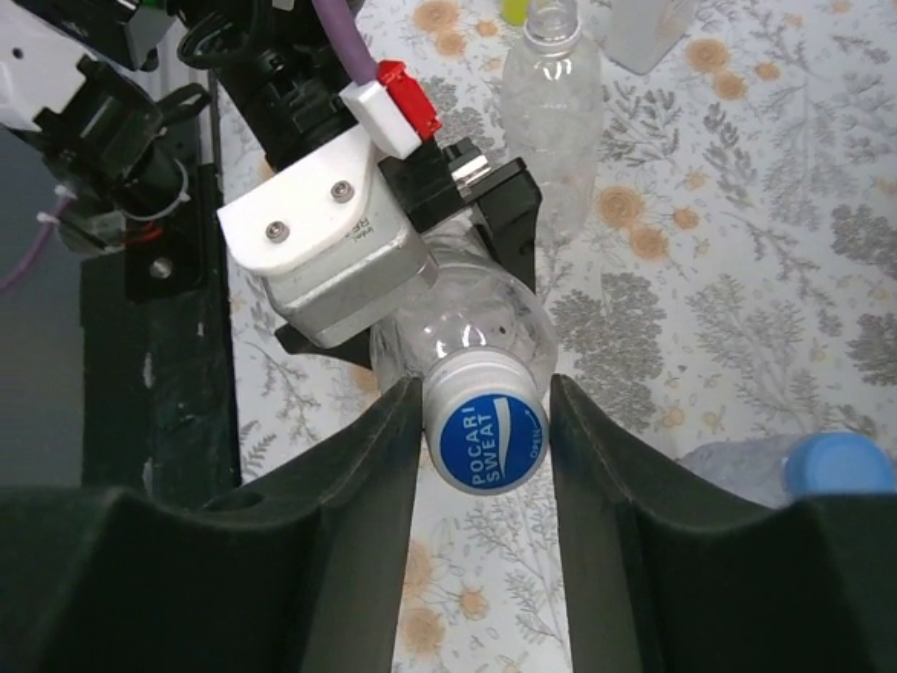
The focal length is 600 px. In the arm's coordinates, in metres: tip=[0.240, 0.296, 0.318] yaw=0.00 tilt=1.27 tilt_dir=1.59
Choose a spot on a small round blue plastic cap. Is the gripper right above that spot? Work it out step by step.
Small round blue plastic cap: at (484, 432)
Going straight down, the gripper lands at: (484, 389)
Error right in the image ≈ 0.001 m
Error up in the image ≈ -0.012 m
Image right, in the arm's axes = (cos(yaw), sin(yaw)) = (cos(0.00), sin(0.00)) = (1.000, 0.000)
Image up, in the arm's axes = (-sin(yaw), cos(yaw)) = (0.000, 1.000)
Move = error right × image right + error up × image up = 0.001 × (1.000, 0.000) + (-0.012) × (0.000, 1.000) = (0.001, -0.012) m
Goal = tip + move = (0.240, 0.296) + (0.001, -0.012) = (0.241, 0.284) m
Distance to move = √(0.001² + (-0.012)²) = 0.012 m
Lined up (within 0.02 m)? 0.012 < 0.02, so yes
